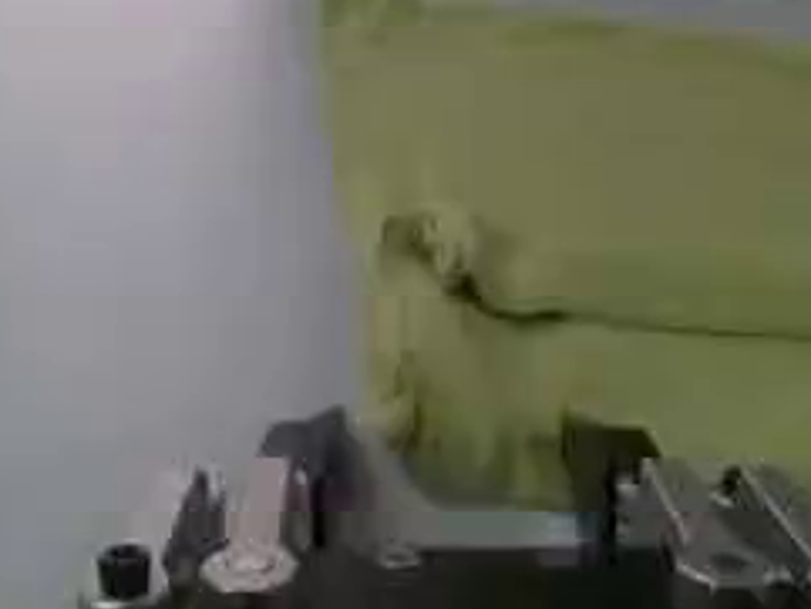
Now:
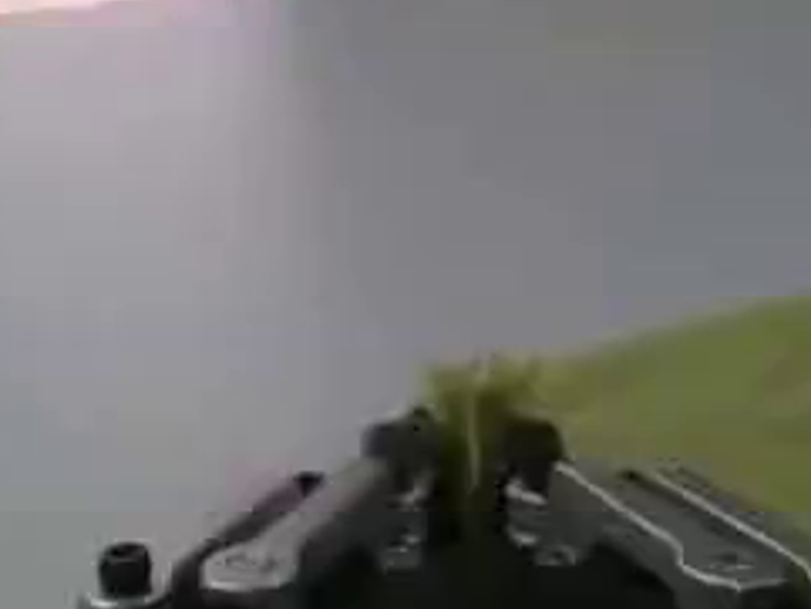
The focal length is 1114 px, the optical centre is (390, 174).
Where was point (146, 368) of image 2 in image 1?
[2, 149]
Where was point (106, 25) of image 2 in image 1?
out of view
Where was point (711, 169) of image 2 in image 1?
[505, 122]
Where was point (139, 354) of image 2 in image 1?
[1, 140]
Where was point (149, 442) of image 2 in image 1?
out of view
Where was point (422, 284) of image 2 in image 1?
[239, 143]
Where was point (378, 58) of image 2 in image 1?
out of view
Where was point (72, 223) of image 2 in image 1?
out of view
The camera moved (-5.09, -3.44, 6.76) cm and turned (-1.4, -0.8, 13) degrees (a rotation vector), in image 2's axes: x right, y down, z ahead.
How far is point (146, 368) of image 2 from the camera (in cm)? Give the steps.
In image 1: (2, 149)
Lens distortion: small
Without the rotation = (2, 149) rotated by (1.4, 0.8, -13) degrees = (21, 208)
Shift in y = 208 − 368 = -160 px
Pixels from centre = 208 − 174 = 34 px
Depth = (focal length × move down − pixels from centre × move ahead) ÷ shift = (1114 × (-3.44) − 34 × 6.76) ÷ (-160) = (-3832.16 − 229.84) ÷ (-160) = -4062 ÷ (-160) = 25.4 cm
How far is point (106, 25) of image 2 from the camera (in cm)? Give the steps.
In image 1: out of view, so can't triangulate
Depth ≈ 44.7 cm
